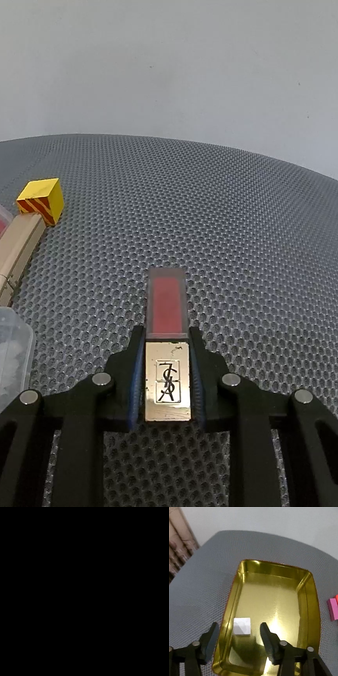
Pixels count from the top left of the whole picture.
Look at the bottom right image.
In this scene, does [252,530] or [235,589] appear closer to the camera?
[235,589]

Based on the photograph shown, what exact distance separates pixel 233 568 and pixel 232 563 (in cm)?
1.9

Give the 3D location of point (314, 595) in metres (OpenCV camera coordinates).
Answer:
(0.124, 0.005, 0.170)

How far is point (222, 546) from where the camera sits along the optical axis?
327mm

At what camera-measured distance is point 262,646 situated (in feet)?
0.525

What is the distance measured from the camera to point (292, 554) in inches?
11.54

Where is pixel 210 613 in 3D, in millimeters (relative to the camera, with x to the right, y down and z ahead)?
(-94, 48, 195)

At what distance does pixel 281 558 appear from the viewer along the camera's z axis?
11.02 inches

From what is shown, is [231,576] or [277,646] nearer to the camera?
[277,646]

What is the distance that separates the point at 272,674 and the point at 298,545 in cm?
40.5

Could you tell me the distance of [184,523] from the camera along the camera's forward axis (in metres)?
0.366

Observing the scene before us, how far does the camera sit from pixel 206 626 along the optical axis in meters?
0.180

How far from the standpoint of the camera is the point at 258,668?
0.136 meters

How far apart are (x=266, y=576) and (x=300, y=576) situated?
8.5cm

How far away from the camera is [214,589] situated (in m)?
0.228

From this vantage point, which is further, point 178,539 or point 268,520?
point 178,539

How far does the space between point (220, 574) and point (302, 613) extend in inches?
8.80
